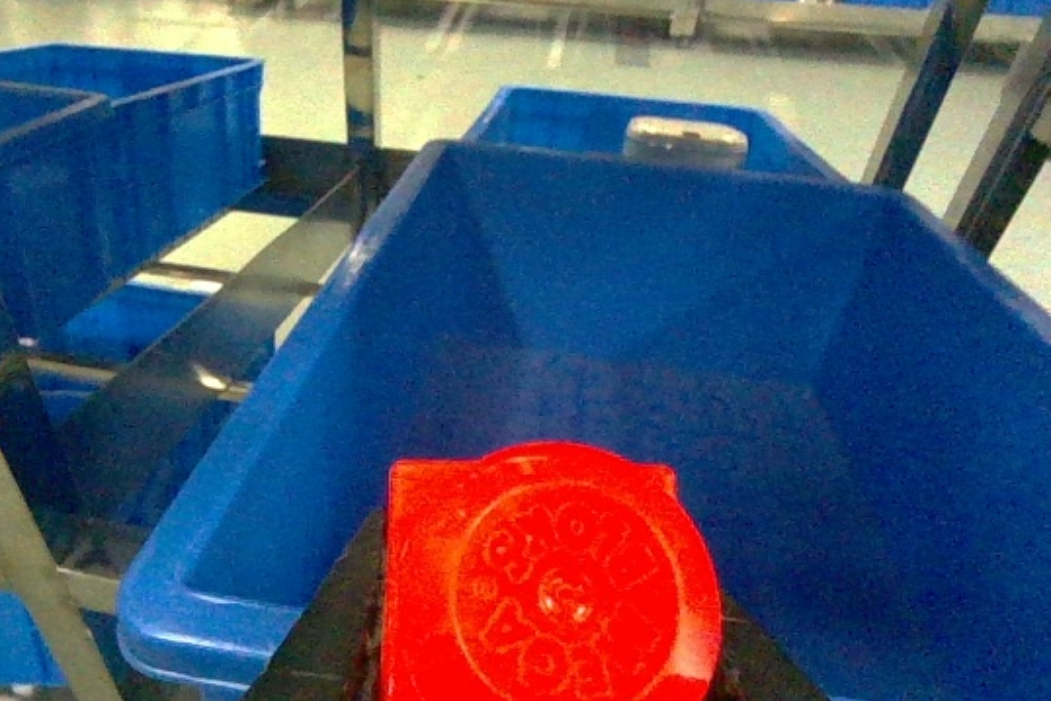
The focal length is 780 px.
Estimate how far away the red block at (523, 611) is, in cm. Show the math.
Real size ~ 3.0 cm
Edge pixels: (384, 607), (722, 618)
Size in the image = sqrt((722 - 384)**2 + (618 - 607)**2) = 338 px
Distance from the camera = focal length * real size / size in the image = 780 * 3.0 / 338 = 6.9 cm
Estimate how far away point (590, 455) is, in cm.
7.8
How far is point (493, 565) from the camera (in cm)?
7.3
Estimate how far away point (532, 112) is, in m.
0.987
